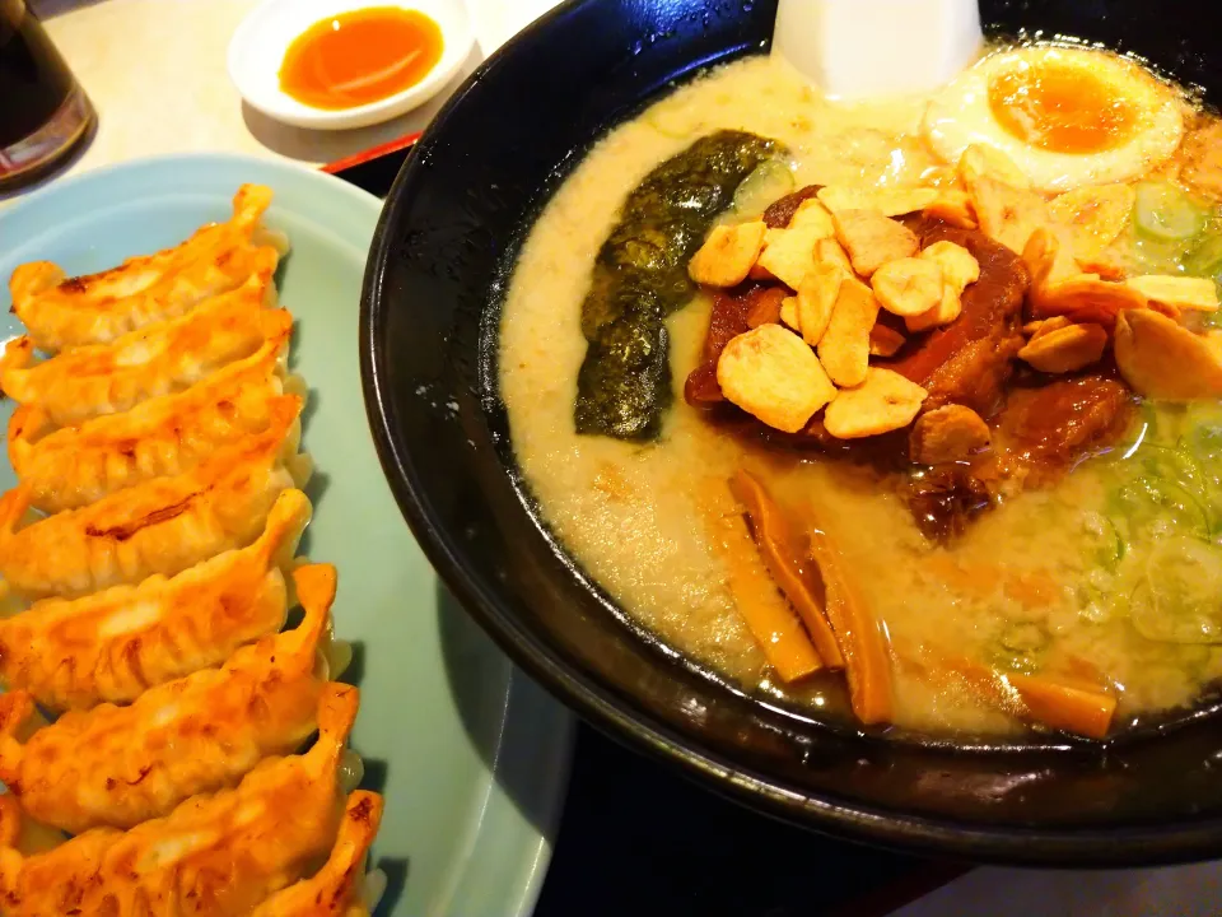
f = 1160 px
estimated width of the chopped green onion located at (x=1166, y=213) = 1.2 centimetres.
the soft boiled egg half physical width = 3.4 centimetres.
the fried garlic slice located at (x=774, y=377) depth from viewpoint = 22.5 centimetres.
